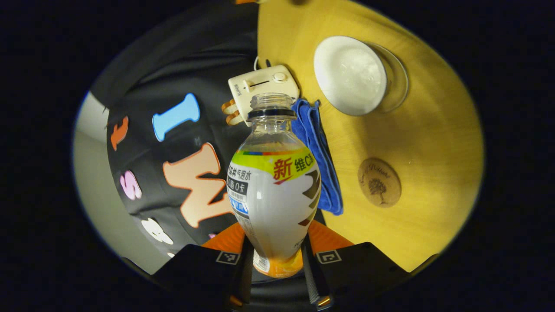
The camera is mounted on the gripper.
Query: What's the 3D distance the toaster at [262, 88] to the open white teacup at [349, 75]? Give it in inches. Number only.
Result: 8
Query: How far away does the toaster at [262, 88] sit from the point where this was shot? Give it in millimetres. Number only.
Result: 292
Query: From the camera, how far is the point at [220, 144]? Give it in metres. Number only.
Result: 0.57
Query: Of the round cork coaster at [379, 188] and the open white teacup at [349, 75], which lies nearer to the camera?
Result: open white teacup
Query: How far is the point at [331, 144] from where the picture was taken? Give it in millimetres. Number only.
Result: 305
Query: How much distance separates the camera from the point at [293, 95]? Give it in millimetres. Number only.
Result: 311
